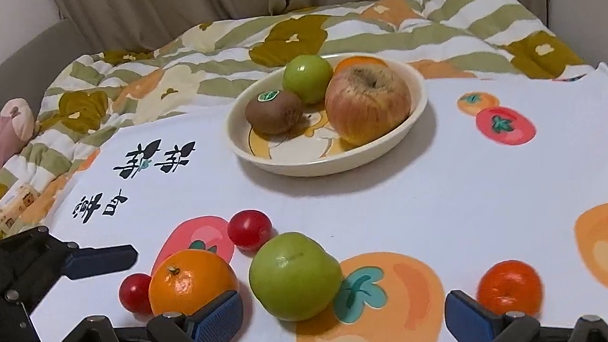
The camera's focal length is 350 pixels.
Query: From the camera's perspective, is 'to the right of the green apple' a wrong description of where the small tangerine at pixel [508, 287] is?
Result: no
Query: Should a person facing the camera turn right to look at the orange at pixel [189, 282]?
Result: yes
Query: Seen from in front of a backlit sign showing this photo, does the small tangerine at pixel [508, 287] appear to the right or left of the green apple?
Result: right
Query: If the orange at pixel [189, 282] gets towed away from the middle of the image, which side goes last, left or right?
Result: right
